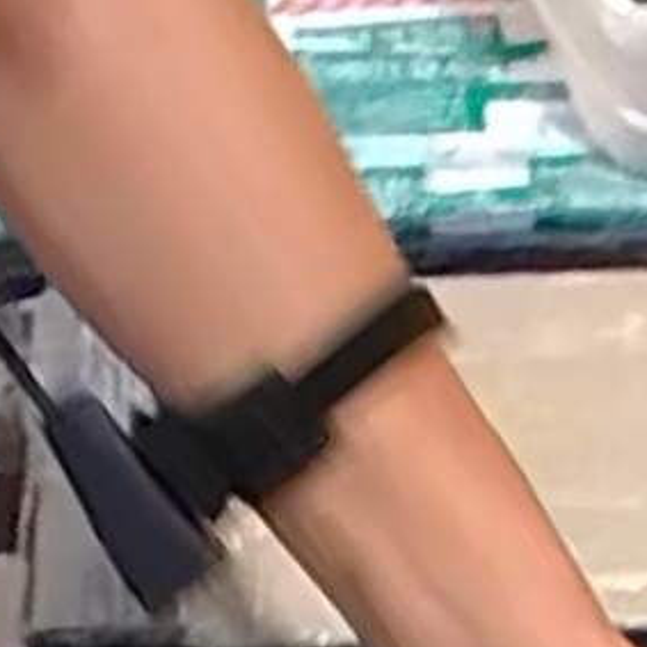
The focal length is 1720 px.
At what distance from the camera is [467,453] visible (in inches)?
19.21

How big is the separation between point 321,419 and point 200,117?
0.293 feet

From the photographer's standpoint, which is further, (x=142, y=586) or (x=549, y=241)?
(x=549, y=241)

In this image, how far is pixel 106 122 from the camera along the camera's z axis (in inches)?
17.85

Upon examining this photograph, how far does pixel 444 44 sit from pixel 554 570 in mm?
462

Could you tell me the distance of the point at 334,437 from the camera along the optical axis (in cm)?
48.1

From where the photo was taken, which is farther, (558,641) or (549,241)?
(549,241)

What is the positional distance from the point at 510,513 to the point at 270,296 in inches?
3.71

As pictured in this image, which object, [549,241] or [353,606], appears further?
[549,241]

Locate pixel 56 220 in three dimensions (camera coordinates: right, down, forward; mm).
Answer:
(-72, -28, 467)

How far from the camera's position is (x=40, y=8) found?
0.448 meters

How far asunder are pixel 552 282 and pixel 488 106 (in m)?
0.174

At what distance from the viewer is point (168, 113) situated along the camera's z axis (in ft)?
1.496

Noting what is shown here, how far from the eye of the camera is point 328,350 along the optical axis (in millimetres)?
476

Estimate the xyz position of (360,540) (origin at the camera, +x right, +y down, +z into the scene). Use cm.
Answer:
(1.0, 6.2, 48.6)

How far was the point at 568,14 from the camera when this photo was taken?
0.852 m

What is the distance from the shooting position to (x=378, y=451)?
482 mm

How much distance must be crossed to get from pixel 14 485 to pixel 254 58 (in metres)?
0.260

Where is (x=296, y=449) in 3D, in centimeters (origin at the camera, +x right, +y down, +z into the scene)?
(-0.8, 3.5, 47.8)

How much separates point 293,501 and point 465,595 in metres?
0.056

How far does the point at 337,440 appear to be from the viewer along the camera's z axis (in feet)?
1.578
